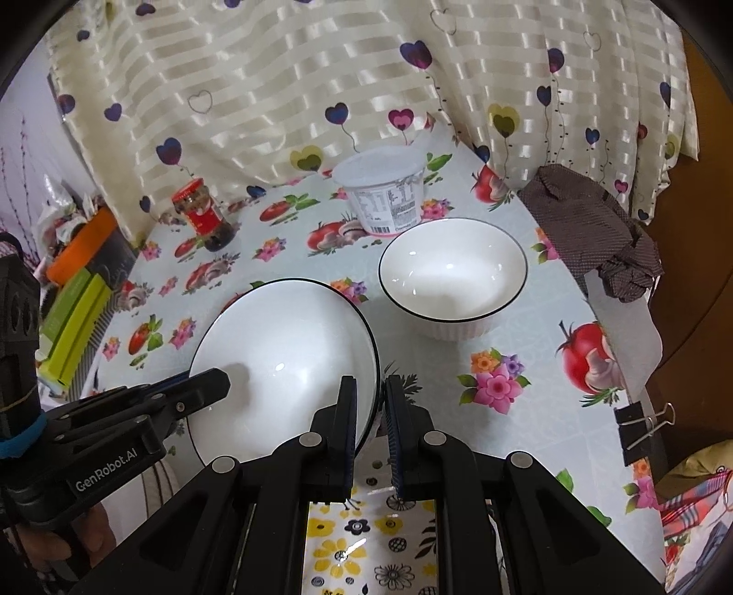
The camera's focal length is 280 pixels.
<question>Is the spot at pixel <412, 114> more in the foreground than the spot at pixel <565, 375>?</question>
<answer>No.</answer>
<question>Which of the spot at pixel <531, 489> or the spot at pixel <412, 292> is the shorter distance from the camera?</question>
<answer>The spot at pixel <531, 489>.</answer>
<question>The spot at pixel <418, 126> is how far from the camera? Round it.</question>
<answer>19 in.</answer>
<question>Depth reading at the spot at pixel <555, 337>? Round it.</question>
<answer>8 in.</answer>
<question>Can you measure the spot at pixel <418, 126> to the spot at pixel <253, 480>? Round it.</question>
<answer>24 in.</answer>
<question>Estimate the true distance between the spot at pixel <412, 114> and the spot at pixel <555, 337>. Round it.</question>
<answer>19 in.</answer>
